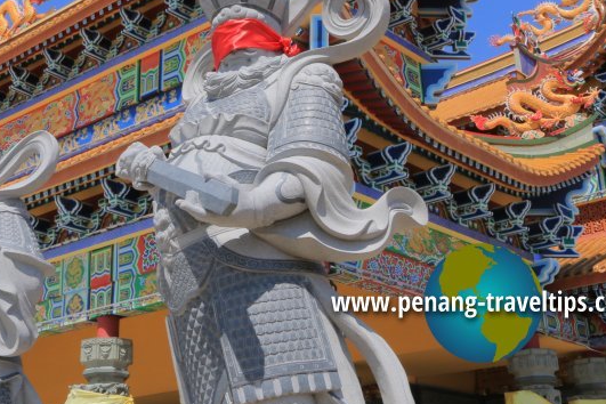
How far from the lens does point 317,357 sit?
3173 millimetres

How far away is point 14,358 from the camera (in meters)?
4.45

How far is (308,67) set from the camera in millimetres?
3469

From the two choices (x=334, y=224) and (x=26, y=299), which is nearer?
(x=334, y=224)

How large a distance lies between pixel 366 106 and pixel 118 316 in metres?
2.94

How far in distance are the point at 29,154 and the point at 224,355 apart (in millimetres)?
2286

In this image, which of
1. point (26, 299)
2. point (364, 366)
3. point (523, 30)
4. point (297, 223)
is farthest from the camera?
point (523, 30)

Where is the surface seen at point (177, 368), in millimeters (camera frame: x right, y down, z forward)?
(-464, 608, 3539)

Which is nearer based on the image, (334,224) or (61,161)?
(334,224)

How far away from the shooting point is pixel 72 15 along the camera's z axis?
10.9 m

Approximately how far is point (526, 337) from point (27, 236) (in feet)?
18.4

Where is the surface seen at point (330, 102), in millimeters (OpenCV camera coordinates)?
(98, -360, 3403)

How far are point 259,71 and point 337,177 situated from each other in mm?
576

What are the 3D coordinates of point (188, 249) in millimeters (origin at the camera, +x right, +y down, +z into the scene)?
(-399, 164, 3320)

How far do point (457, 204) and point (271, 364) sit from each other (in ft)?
21.1

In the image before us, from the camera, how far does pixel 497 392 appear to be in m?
11.7

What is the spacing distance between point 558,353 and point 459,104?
5707 millimetres

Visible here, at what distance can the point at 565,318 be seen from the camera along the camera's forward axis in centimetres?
987

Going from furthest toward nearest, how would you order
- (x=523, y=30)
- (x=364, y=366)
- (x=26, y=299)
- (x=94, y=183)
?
(x=523, y=30), (x=364, y=366), (x=94, y=183), (x=26, y=299)

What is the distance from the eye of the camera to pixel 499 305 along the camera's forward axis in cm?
904

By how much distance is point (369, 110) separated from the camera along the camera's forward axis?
7895 millimetres

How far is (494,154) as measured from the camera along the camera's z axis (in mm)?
8900
